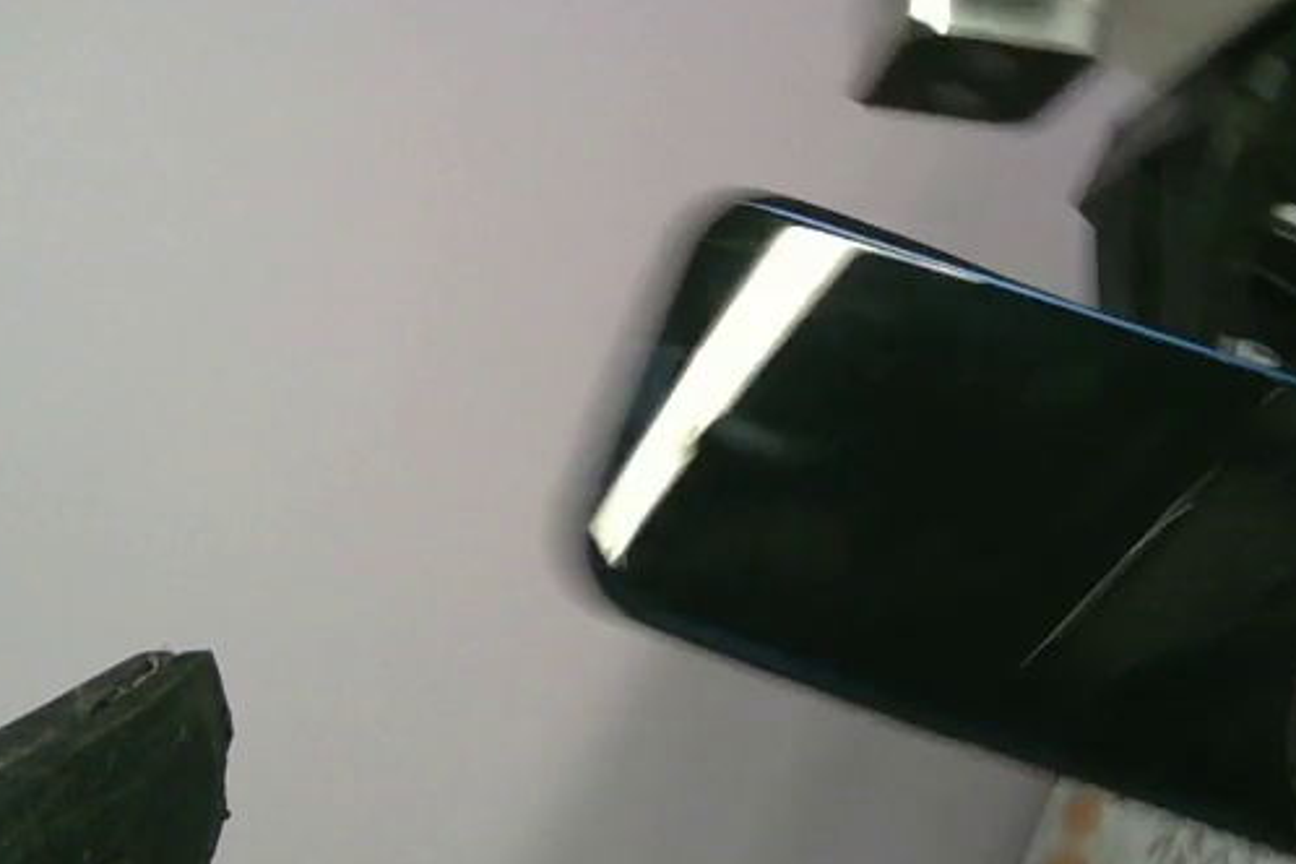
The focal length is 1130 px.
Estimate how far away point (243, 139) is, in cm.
48.9
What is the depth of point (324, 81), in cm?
51.1
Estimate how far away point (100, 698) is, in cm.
8.0
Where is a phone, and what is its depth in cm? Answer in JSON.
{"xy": [1060, 542], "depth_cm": 18.3}
